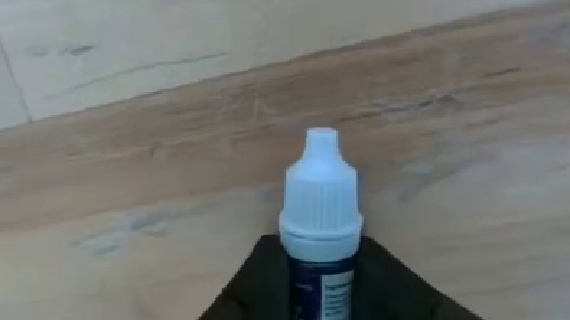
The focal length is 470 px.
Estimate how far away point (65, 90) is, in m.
0.100
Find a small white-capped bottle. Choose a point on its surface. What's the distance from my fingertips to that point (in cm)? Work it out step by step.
Where the fingertips would meet: at (319, 253), depth ≈ 11.0 cm
Small white-capped bottle: at (319, 216), depth ≈ 9.1 cm
Forward = object depth - fingertip depth = 9.1 - 11.0 = -1.9 cm
Right of the fingertips ≈ -0.2 cm
Down from the fingertips ≈ -1.0 cm
Total distance = √(forward² + right² + down²) = √((-1.9)² + (-0.2)² + (-1.0)²) = 2.2 cm
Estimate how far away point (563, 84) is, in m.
0.084
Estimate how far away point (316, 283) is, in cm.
9.1
